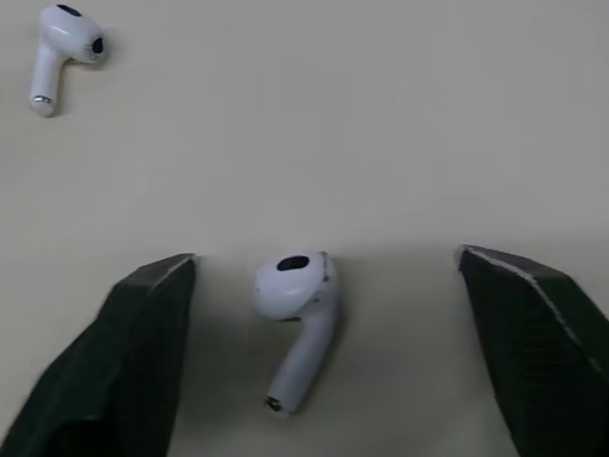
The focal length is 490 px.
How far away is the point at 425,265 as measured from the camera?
10.2cm

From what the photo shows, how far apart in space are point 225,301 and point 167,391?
0.025 m

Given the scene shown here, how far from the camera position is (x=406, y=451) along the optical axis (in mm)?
89

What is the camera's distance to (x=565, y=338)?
2.60 inches

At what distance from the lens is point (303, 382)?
89mm

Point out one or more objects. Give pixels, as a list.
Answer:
- table (411,69)

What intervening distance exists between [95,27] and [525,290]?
0.365 feet

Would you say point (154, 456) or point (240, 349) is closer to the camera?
point (154, 456)

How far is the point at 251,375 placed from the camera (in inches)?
3.71

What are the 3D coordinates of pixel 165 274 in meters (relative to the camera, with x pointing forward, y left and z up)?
(0.084, 0.025, -0.008)

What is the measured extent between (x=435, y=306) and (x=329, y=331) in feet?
0.075

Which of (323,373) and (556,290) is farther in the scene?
(323,373)

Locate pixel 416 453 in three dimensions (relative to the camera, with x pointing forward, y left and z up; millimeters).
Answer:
(89, -20, -41)

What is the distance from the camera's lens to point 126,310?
0.232 feet

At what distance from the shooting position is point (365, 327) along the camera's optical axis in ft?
0.319

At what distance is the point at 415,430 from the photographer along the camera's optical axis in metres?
0.090

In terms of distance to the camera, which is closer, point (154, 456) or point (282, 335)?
point (154, 456)

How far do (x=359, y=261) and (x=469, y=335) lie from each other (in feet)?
0.085
